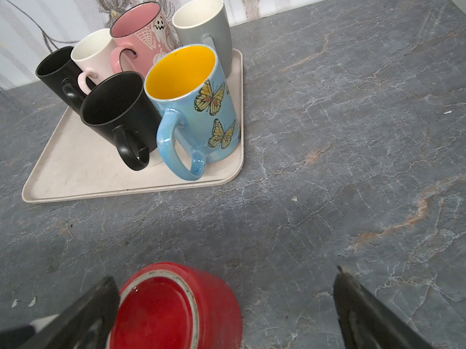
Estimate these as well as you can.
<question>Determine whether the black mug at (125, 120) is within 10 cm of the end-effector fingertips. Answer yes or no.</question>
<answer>No.</answer>
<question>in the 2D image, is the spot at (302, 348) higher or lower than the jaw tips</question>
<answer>The spot at (302, 348) is lower in the 2D image.</answer>
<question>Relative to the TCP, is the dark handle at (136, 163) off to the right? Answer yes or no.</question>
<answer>No.</answer>
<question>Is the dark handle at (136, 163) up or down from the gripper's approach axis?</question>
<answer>Move the gripper down.</answer>
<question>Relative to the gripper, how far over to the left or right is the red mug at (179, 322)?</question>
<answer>About 1.1 in left, I think.</answer>
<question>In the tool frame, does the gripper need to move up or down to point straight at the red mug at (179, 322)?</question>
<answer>Move down.</answer>
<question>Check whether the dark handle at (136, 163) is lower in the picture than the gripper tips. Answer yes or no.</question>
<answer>No.</answer>
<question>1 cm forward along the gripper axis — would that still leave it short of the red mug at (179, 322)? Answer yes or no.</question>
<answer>Yes.</answer>
